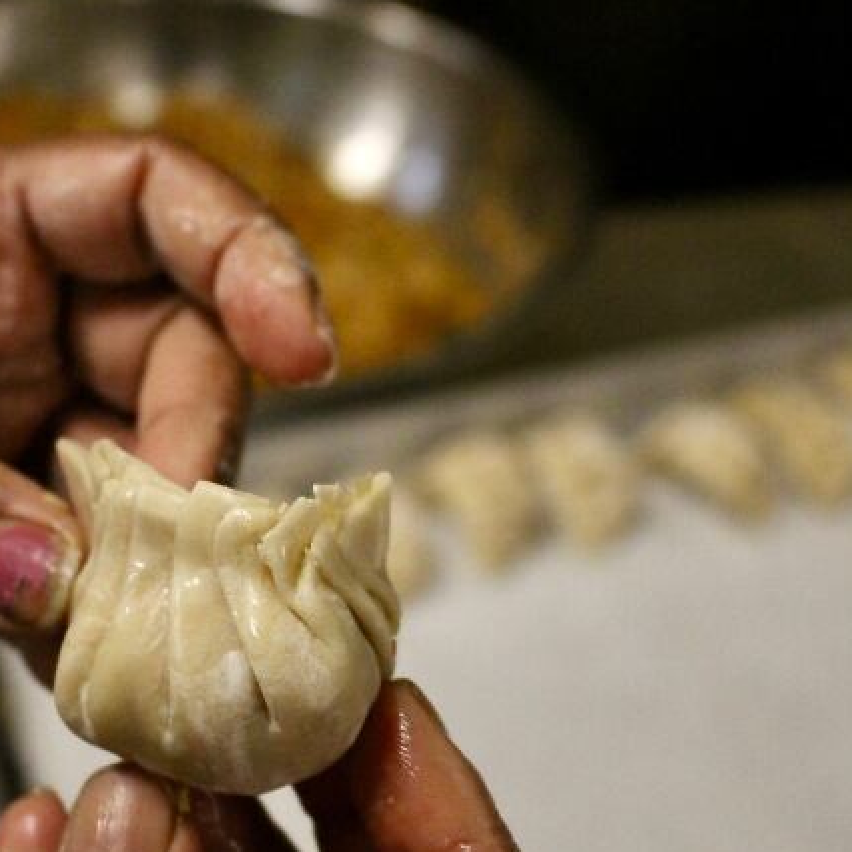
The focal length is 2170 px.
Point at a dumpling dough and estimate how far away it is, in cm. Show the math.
Position in the image: (222, 621)
Edge pixels: (82, 569), (382, 681)
Size in the image = sqrt((382 - 82)^2 + (681 - 569)^2) = 320 px
True size ≈ 4.8 cm
Depth = focal length * true size / size in the image = 2170 * 4.8 / 320 = 32.5 cm
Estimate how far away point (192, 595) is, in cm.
32.6
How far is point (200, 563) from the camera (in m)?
0.326
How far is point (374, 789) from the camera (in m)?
0.330
